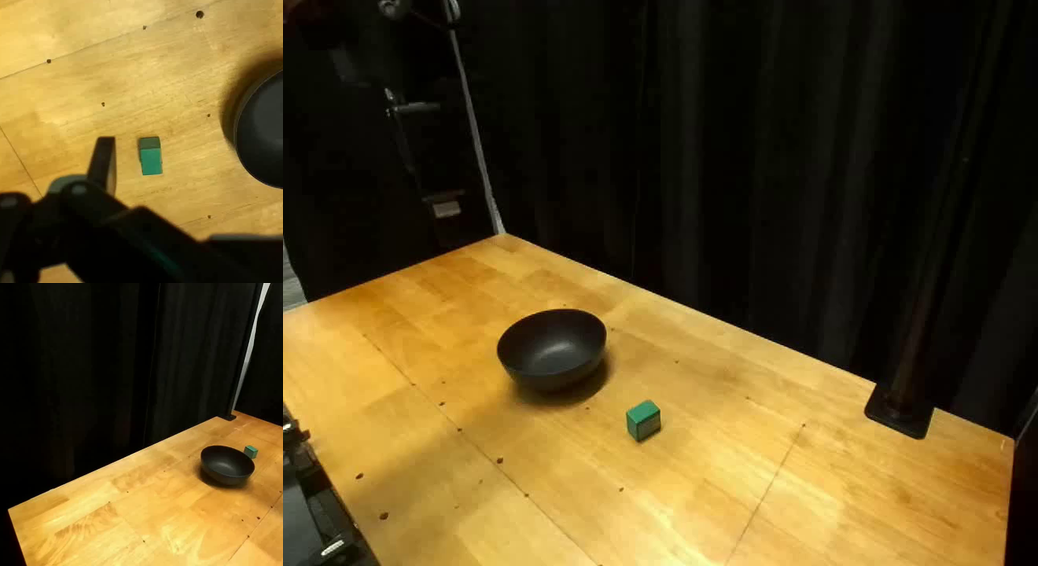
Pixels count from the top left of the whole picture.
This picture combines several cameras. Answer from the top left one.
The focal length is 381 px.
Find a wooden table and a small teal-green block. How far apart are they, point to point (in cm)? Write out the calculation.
Wooden table: pixel (68, 8), depth ≈ 47.1 cm
Small teal-green block: pixel (151, 157), depth ≈ 52.8 cm
Gap across the image ≈ 21.4 cm
Depth gap = 52.8 - 47.1 = 5.7 cm
Total distance = sqrt(gap across the image^2 + depth gap^2) = sqrt(21.4^2 + 5.7^2) = 22.1 cm
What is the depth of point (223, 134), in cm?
55.6
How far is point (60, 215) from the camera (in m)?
0.11
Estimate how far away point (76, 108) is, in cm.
52.7
